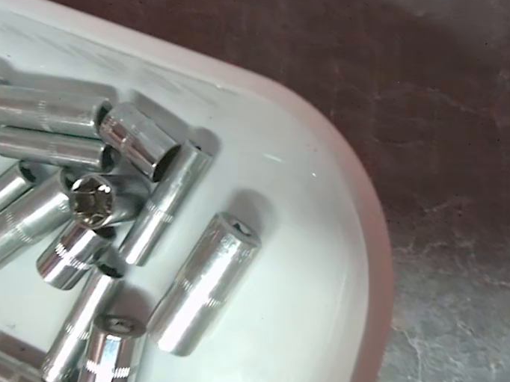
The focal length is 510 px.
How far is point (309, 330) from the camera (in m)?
0.19
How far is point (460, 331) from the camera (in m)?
0.17
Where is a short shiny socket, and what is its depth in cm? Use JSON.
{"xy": [132, 132], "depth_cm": 19.2}
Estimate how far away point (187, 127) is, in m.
0.20
